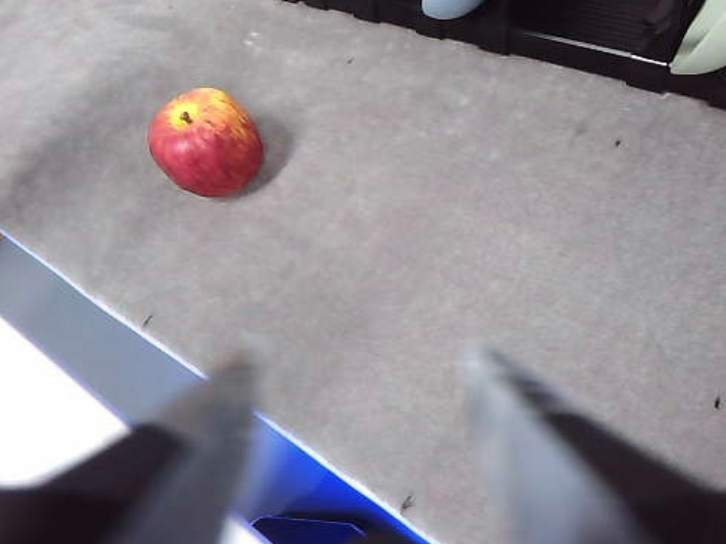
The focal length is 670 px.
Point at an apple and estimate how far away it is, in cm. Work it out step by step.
Pixel: (204, 143)
Opposite edges: (166, 103), (246, 183)
Size in the image = sqrt((246 - 166)^2 + (183 - 103)^2) = 113 px
Real size ≈ 7.7 cm
Depth = focal length * real size / size in the image = 670 * 7.7 / 113 = 45.7 cm
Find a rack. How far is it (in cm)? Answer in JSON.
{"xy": [603, 2], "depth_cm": 47.2}
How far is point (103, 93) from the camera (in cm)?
60.1
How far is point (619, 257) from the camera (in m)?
0.383
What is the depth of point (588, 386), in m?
0.354
